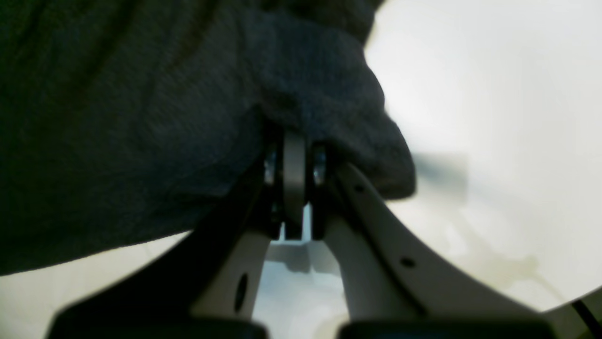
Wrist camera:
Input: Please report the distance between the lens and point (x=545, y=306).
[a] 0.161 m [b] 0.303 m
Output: [a]
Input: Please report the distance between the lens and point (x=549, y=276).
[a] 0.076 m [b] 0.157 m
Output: [b]
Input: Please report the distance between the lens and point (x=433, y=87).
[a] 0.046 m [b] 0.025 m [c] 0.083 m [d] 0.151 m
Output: [d]
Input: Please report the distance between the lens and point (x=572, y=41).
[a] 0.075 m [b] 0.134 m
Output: [b]
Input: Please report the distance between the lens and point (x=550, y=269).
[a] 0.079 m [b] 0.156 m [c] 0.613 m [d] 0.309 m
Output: [b]
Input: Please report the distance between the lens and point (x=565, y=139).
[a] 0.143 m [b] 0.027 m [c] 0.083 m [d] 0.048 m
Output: [a]
